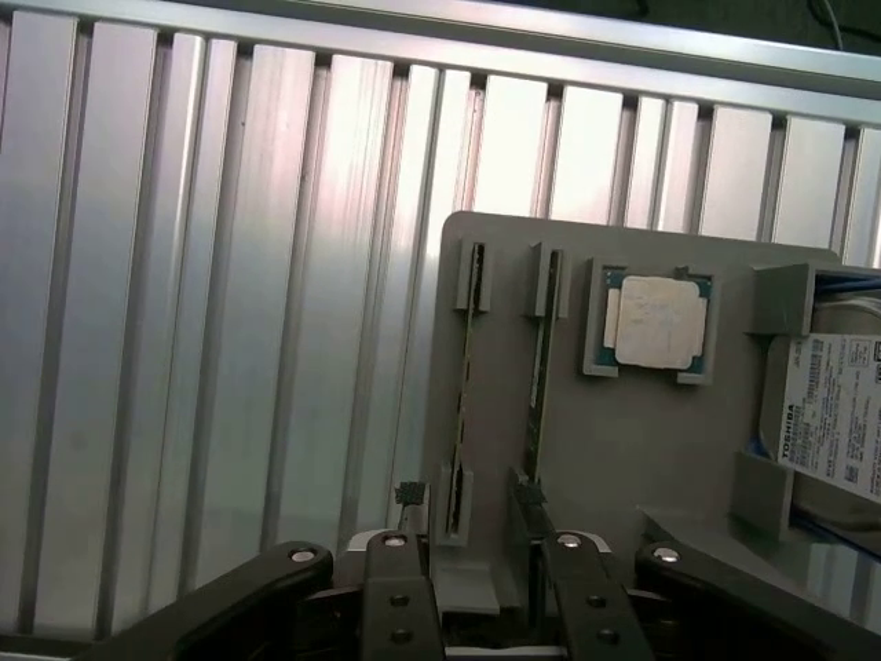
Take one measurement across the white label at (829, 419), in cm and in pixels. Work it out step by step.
Actual size ≈ 6.2 cm
Edges: (829, 335), (829, 482)
Apparent size = 482 - 335 = 147 px
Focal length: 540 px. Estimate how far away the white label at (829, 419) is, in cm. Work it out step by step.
Depth = focal length · actual size / apparent size = 540 · 6.2 / 147 = 22.8 cm
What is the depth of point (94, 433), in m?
0.278
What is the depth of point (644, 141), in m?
0.282
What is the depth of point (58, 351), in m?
0.278
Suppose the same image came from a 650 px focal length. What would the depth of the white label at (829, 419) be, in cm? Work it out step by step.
Depth = focal length · actual size / apparent size = 650 · 6.2 / 147 = 27.4 cm
